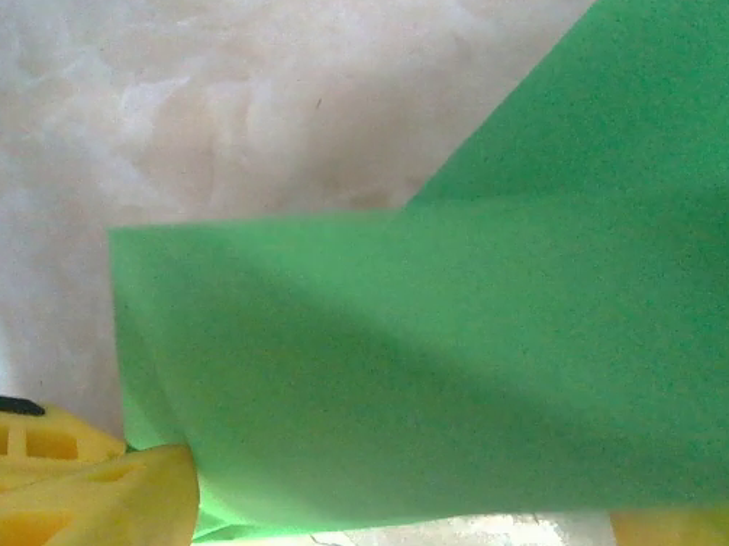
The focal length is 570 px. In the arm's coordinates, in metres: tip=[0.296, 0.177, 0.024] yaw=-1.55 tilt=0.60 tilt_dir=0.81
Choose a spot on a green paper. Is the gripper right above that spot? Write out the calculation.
Green paper: at (609, 315)
Going straight down, the gripper lands at: (405, 474)
Error right in the image ≈ 0.031 m
Error up in the image ≈ 0.028 m
Image right, in the arm's axes = (cos(yaw), sin(yaw)) = (cos(-1.55), sin(-1.55)) = (0.021, -1.000)
Image up, in the arm's axes = (-sin(yaw), cos(yaw)) = (1.000, 0.021)
Move = error right · image right + error up · image up = 0.031 · (0.021, -1.000) + 0.028 · (1.000, 0.021) = (0.029, -0.030) m
New position = tip + move = (0.296, 0.177) + (0.029, -0.030) = (0.325, 0.147) m
Length of the move = √(0.029² + (-0.030)²) = 0.042 m
Lined up (within 0.02 m)? 0.042 ≥ 0.02, so no
